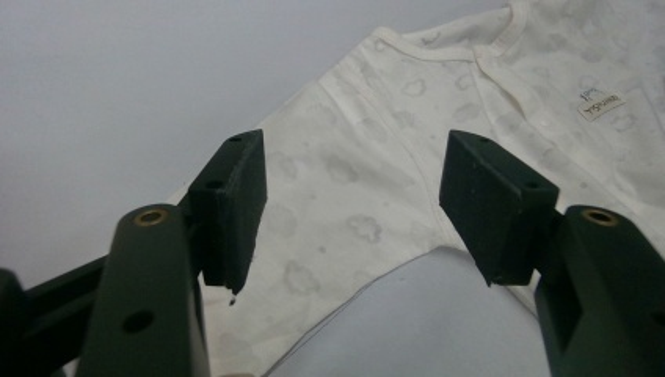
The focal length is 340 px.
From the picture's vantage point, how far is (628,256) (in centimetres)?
6.3

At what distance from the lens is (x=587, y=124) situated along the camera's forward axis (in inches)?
9.59

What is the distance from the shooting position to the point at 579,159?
0.746 feet

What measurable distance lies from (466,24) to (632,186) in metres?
0.167

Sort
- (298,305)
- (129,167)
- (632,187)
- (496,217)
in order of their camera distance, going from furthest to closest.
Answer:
(632,187) > (129,167) > (298,305) > (496,217)

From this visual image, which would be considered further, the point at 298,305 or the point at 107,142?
the point at 107,142

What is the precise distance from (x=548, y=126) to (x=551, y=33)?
110 mm

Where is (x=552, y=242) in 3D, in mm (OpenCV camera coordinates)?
(50, 12, 75)

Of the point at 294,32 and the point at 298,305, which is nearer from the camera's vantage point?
the point at 298,305

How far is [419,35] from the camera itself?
0.866ft

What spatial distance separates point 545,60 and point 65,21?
355mm

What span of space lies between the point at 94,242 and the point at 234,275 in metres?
0.118

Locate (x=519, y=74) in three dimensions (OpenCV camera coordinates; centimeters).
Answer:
(14.5, -8.7, 25.9)

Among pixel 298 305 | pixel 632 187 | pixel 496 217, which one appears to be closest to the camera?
pixel 496 217

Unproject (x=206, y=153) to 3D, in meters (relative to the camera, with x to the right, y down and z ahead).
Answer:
(-0.071, -0.020, 0.192)

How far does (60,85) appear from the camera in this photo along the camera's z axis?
0.660 ft

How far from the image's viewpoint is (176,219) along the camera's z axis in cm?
7.5

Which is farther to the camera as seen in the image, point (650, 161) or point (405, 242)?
point (650, 161)

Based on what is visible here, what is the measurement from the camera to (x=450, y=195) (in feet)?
0.348

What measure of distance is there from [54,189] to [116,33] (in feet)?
0.389

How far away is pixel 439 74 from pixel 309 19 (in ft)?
0.350

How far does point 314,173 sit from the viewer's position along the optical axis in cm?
19.5

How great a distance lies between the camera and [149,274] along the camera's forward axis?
2.39 inches
